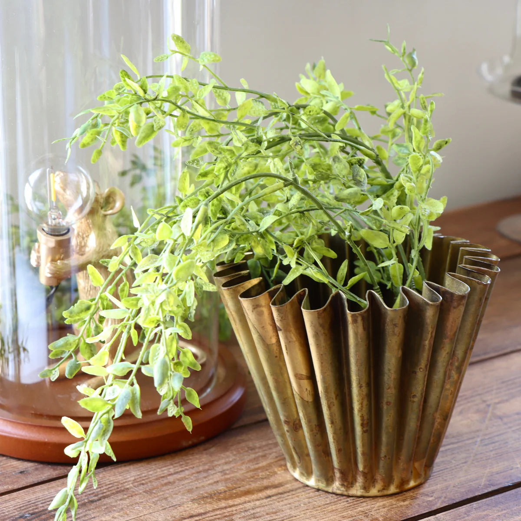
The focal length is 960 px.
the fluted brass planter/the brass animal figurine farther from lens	brass animal figurine
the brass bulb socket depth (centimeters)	70.6
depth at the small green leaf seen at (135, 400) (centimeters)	55.5
